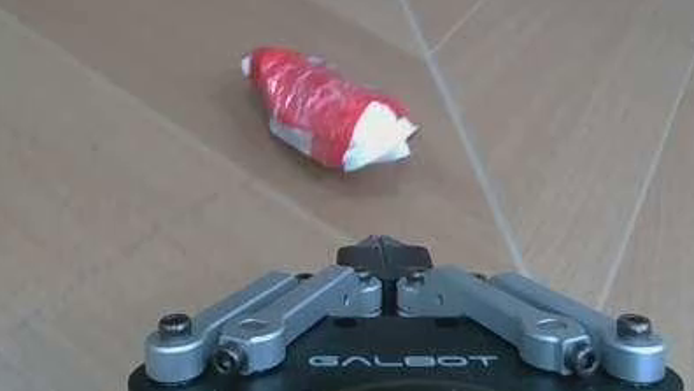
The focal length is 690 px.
The real-world length of the small red-and-white crumpled wrapper @ (326, 109) comes to approximately 97 mm.
Edge to edge, the small red-and-white crumpled wrapper @ (326, 109) spans 42 mm.
